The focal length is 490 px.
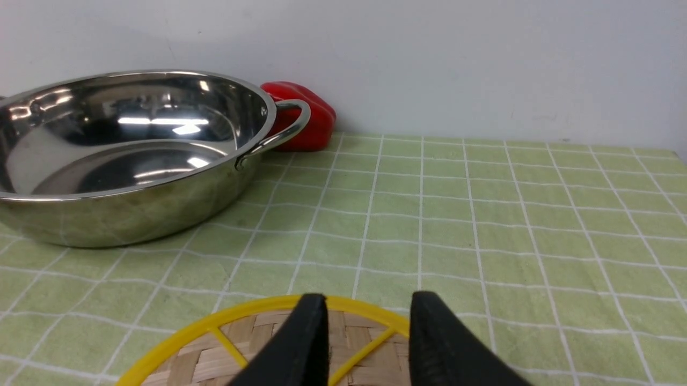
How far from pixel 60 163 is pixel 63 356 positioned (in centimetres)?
21.7

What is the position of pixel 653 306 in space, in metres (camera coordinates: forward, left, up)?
(0.317, -0.202, -0.071)

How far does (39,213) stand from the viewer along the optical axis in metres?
0.32

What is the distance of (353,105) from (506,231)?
0.752ft

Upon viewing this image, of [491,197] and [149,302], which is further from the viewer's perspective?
[491,197]

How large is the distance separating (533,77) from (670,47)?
0.400 ft

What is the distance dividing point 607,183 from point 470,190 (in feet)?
0.42

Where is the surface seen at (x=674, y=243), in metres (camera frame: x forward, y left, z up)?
(0.372, -0.254, -0.036)

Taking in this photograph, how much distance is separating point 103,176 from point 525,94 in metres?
0.42

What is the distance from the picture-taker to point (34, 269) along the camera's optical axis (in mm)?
358

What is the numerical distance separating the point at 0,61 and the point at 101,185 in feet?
0.84

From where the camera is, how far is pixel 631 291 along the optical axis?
33.0 centimetres

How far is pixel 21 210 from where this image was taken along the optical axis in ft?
1.04

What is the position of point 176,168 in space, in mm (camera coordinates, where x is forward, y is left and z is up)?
(469, 159, 27)

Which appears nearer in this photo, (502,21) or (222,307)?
(222,307)

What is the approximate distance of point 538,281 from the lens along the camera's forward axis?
339 mm

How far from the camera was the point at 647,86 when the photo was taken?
0.48m

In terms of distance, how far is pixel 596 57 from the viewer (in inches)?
18.48

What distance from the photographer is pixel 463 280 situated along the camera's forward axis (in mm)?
339

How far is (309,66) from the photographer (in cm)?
51.4

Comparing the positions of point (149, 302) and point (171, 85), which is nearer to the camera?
point (149, 302)
